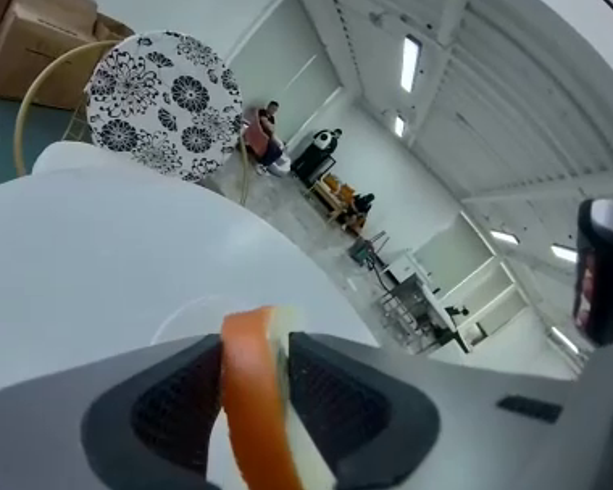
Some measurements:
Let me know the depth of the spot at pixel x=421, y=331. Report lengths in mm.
4123 millimeters.

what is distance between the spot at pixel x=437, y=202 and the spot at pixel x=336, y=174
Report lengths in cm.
250.4 centimeters.

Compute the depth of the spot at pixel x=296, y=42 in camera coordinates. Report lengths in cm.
304.1 centimeters.

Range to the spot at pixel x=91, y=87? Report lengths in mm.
314 millimeters.

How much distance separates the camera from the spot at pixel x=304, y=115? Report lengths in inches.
194.2 inches.

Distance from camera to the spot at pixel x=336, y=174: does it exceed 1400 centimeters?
Nope.

